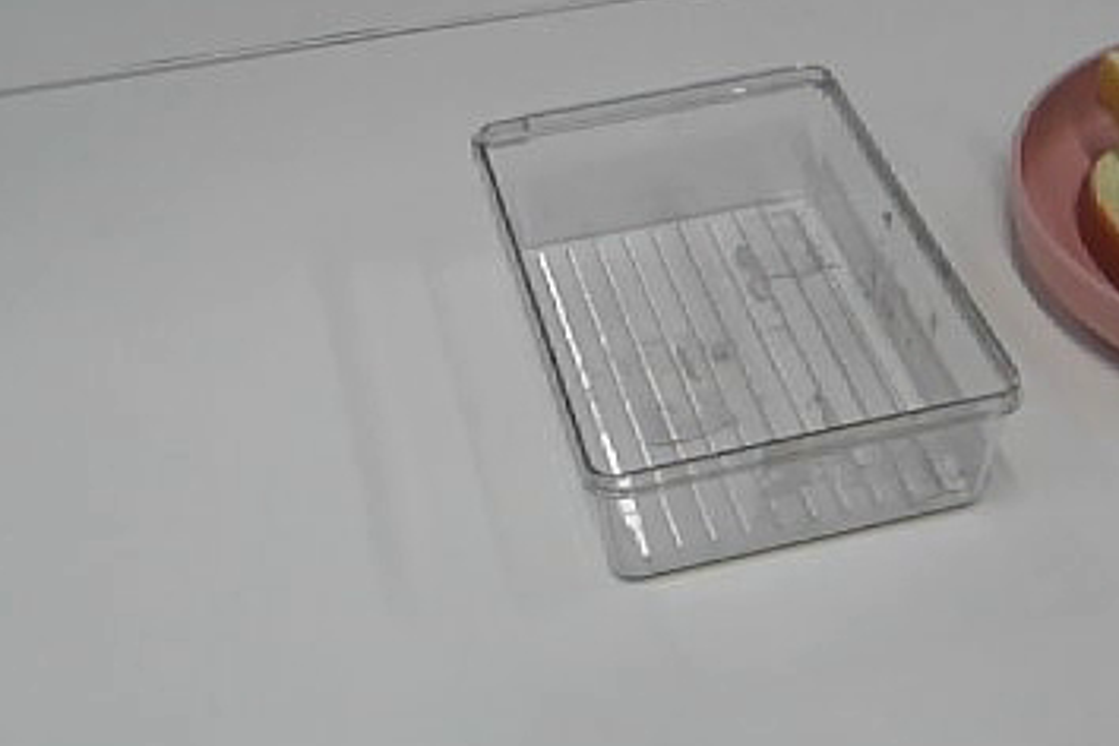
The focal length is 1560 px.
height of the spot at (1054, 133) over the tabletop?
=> roughly 16 mm
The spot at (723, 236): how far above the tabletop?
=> roughly 0 mm
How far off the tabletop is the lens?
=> roughly 356 mm
